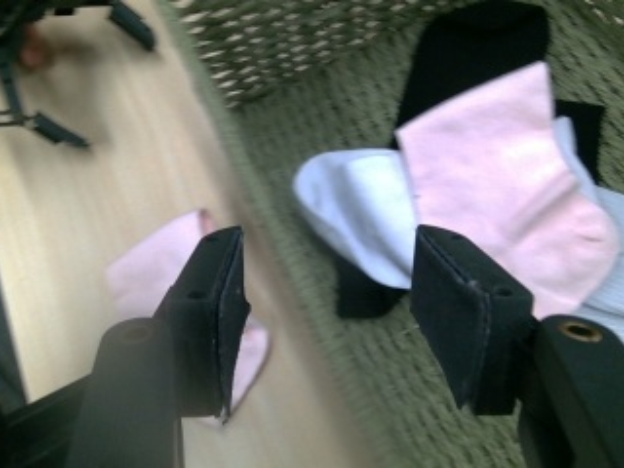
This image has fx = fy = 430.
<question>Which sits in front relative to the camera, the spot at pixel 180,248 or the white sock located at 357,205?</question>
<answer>The white sock located at 357,205 is closer.</answer>
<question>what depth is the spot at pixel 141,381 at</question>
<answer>Its depth is about 6 cm.</answer>
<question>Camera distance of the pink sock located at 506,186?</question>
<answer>23 cm from the camera.</answer>
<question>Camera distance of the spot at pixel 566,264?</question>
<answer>It's about 22 cm away.</answer>
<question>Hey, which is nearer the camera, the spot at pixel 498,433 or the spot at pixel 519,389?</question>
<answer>Looks like the spot at pixel 519,389.</answer>
